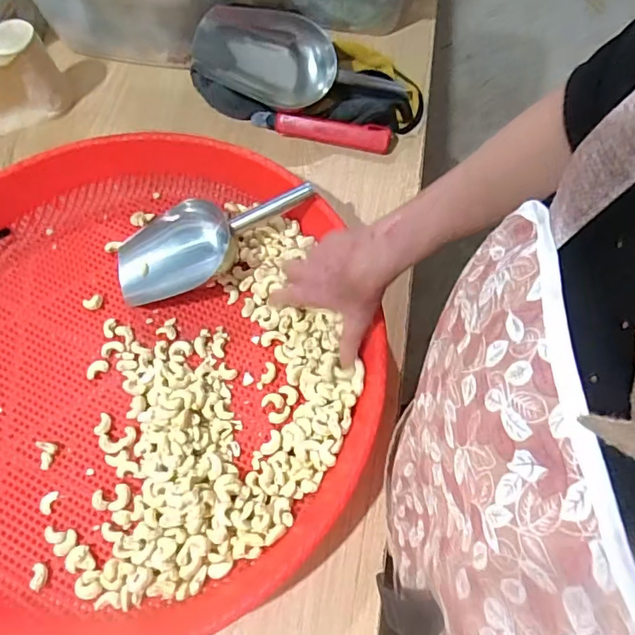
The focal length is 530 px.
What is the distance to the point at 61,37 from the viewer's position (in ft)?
2.34

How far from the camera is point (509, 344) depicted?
210mm

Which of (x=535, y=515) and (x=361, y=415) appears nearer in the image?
(x=535, y=515)

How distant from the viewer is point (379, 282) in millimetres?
442

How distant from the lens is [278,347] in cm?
55.8

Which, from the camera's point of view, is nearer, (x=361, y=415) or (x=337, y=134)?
(x=361, y=415)

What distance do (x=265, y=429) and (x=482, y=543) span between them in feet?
1.15

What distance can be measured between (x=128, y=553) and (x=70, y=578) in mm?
57

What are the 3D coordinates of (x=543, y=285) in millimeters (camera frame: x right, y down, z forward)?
(88, -13, 203)

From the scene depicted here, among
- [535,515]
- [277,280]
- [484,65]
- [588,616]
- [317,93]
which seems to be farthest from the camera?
[484,65]

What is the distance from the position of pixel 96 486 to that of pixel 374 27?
2.173 ft

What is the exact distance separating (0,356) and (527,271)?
1.825 feet

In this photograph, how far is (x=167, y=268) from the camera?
1.911 feet

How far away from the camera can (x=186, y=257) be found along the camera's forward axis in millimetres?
579

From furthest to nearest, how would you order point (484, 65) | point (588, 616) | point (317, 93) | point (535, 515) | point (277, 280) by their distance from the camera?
point (484, 65) → point (317, 93) → point (277, 280) → point (535, 515) → point (588, 616)

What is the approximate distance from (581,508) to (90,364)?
50.7cm

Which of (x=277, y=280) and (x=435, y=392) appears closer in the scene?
(x=435, y=392)

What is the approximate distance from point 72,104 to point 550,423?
0.74 m

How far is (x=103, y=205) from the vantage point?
2.084ft

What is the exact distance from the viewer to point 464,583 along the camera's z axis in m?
0.22

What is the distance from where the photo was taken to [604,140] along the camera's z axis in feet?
0.62

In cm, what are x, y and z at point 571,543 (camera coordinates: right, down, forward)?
(8.1, 7.1, 16.9)

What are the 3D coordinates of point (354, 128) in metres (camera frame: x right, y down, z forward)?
(0.046, -0.232, 0.646)
